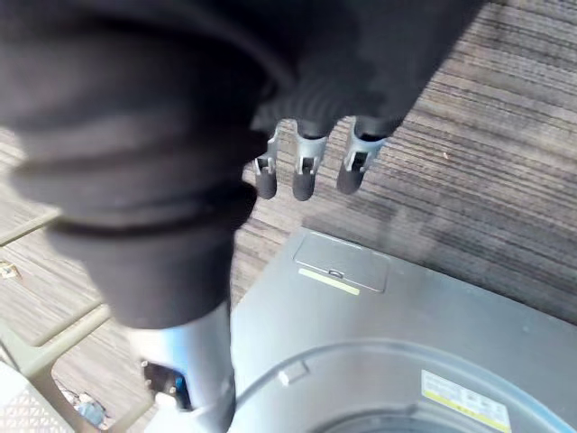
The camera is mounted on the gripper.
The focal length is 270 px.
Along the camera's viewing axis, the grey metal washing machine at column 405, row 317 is 37.5 cm out.
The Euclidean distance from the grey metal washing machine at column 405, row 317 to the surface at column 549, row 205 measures 24.3 cm.
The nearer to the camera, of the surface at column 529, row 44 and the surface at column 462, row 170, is the surface at column 529, row 44.
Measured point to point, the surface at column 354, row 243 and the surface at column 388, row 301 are 13.7 cm apart.
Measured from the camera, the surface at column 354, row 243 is 50.4 cm away.
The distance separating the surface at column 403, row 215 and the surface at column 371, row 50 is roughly 41.8 cm.
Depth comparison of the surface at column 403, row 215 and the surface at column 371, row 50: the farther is the surface at column 403, row 215.
